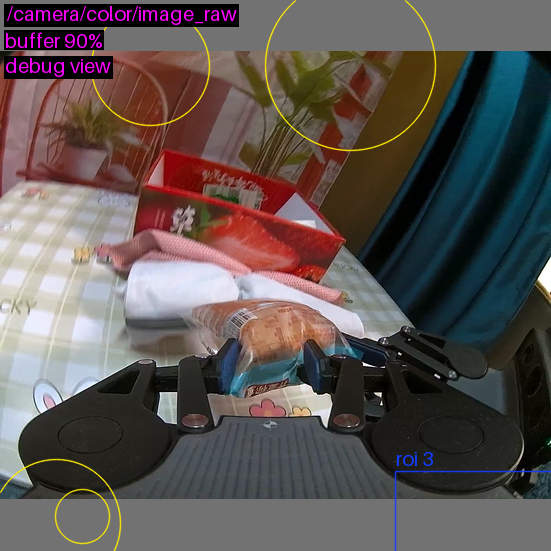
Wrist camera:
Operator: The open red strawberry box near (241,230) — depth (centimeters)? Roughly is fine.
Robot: approximately 33 centimetres
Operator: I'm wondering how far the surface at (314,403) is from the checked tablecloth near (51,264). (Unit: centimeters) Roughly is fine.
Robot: approximately 38 centimetres
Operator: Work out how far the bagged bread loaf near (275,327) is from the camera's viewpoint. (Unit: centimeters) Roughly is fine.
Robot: approximately 15 centimetres
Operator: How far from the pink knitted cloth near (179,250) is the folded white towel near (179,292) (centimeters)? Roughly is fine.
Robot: approximately 7 centimetres
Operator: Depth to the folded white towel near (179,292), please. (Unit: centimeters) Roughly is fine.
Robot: approximately 24 centimetres
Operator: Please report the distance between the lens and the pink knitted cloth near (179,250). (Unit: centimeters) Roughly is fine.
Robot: approximately 28 centimetres
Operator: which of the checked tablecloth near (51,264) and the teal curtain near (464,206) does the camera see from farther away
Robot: the teal curtain
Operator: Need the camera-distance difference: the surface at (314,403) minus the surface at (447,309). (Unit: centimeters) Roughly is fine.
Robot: approximately -25 centimetres
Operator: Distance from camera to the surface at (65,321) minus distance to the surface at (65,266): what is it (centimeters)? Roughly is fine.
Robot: approximately -5 centimetres
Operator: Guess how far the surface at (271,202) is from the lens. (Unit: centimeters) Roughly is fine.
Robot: approximately 56 centimetres
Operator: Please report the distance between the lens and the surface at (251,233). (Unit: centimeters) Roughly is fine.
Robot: approximately 34 centimetres
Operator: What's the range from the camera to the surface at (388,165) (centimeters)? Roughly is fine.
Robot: approximately 75 centimetres
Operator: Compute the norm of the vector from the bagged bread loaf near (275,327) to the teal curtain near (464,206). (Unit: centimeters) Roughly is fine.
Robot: approximately 64 centimetres
